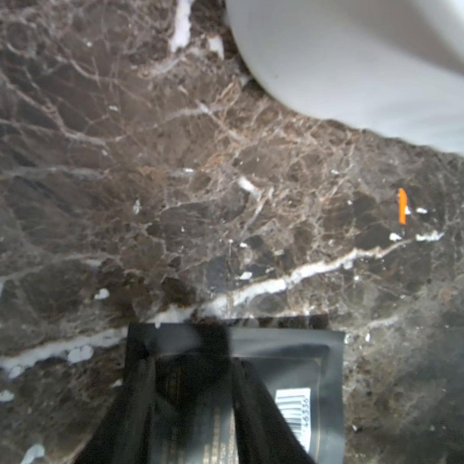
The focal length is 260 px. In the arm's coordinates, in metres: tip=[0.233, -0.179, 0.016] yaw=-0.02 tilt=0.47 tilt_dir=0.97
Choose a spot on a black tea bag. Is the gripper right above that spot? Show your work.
Black tea bag: at (302, 361)
Going straight down, the gripper lands at: (191, 369)
Gap right in the image ≈ 0.046 m
Gap up in the image ≈ -0.003 m
Image right, in the arm's axes = (cos(yaw), sin(yaw)) = (cos(-0.02), sin(-0.02)) = (1.000, -0.020)
Image up, in the arm's axes = (-sin(yaw), cos(yaw)) = (0.020, 1.000)
Move = gap right × image right + gap up × image up = 0.046 × (1.000, -0.020) + (-0.003) × (0.020, 1.000) = (0.046, -0.004) m
Goal = tip + move = (0.233, -0.179) + (0.046, -0.004) = (0.279, -0.183) m
Length of the move = √(0.046² + (-0.004)²) = 0.046 m
Lined up (within 0.02 m)? 0.046 ≥ 0.02, so no
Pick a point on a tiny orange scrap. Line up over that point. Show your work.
Tiny orange scrap: at (402, 204)
Going straight down, the gripper lands at: (191, 369)
Gap right in the image ≈ 0.099 m
Gap up in the image ≈ 0.058 m
Image right, in the arm's axes = (cos(yaw), sin(yaw)) = (cos(-0.02), sin(-0.02)) = (1.000, -0.020)
Image up, in the arm's axes = (-sin(yaw), cos(yaw)) = (0.020, 1.000)
Move = gap right × image right + gap up × image up = 0.099 × (1.000, -0.020) + 0.058 × (0.020, 1.000) = (0.100, 0.056) m
Goal = tip + move = (0.233, -0.179) + (0.100, 0.056) = (0.333, -0.123) m
Length of the move = √(0.100² + 0.056²) = 0.115 m
Already lined up (within 0.02 m)? 0.115 ≥ 0.02, so no
